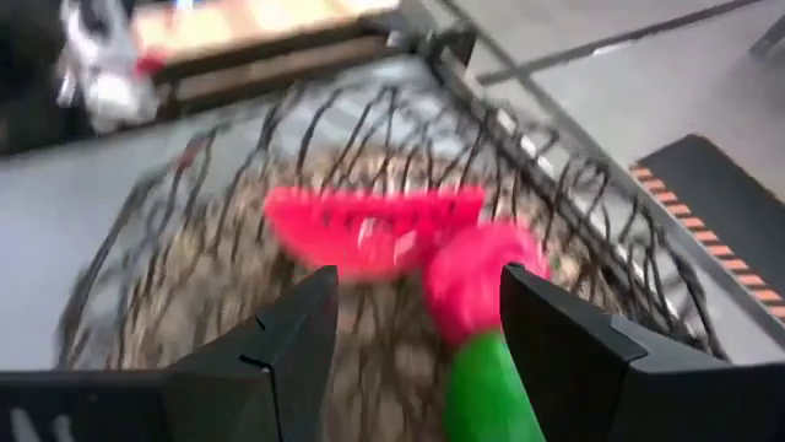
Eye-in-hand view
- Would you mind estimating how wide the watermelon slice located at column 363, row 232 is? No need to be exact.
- about 2 inches
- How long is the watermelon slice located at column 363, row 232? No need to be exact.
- about 4 inches
